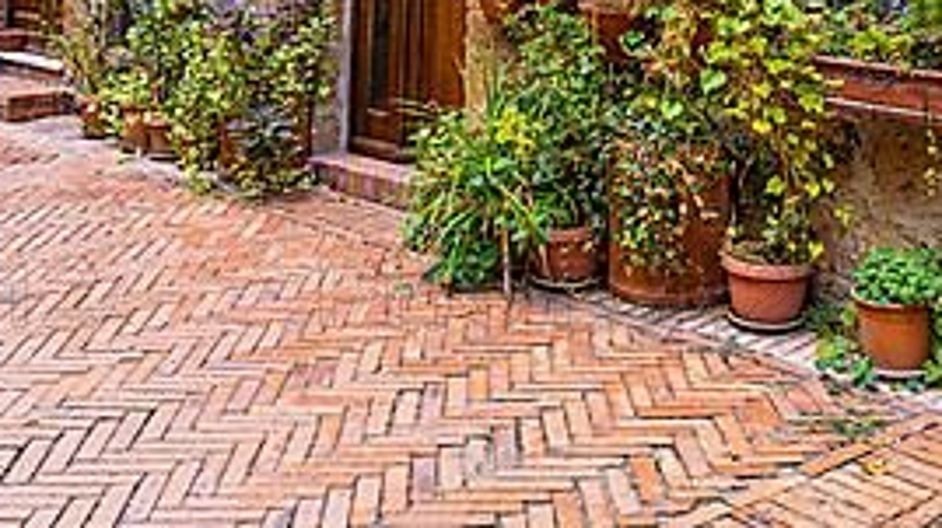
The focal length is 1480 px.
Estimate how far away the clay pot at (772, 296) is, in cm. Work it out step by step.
Opposite edges: (725, 281), (812, 281)
Physical size ≈ 32.2 cm
Size in the image = 812 - 725 = 87 px
Depth = focal length * physical size / size in the image = 1480 * 32.2 / 87 = 547.8 cm
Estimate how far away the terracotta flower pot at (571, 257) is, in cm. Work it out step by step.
Opposite edges: (535, 257), (599, 257)
Physical size ≈ 25.4 cm
Size in the image = 599 - 535 = 64 px
Depth = focal length * physical size / size in the image = 1480 * 25.4 / 64 = 587.4 cm
